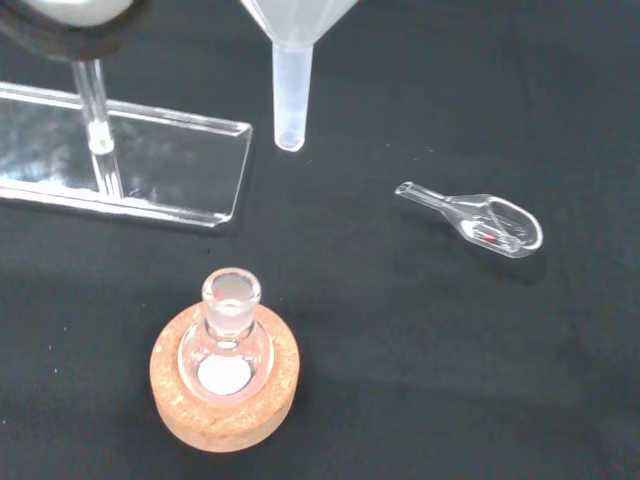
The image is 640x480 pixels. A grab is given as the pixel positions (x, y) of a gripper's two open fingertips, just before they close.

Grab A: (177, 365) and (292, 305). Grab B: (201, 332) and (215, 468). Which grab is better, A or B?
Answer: A

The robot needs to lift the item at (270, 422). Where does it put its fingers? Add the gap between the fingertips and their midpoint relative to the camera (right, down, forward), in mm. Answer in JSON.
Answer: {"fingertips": [[143, 386], [303, 302]], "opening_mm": 90, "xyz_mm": [-47, 50, 305]}

